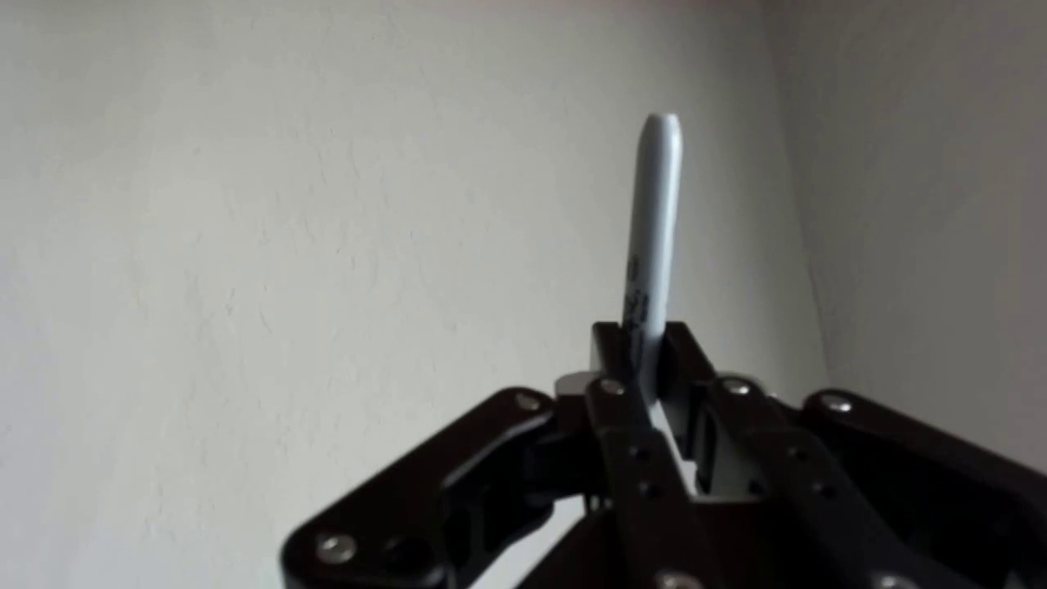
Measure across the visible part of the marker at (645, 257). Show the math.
Actual span ≈ 1.1 cm
Edge pixels: (628, 256), (671, 260)
Span in pixels = √((671 - 628)² + (260 - 256)²) = 43 px
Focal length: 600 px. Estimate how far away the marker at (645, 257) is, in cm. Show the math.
Distance = focal length · actual span / span in pixels = 600 · 1.1 / 43 = 15.3 cm
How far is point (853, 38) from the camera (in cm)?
59.0
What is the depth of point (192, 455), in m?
0.35
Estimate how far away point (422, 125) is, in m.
0.43
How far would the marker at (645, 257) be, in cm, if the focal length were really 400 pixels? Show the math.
Distance = focal length · actual span / span in pixels = 400 · 1.1 / 43 = 10.2 cm
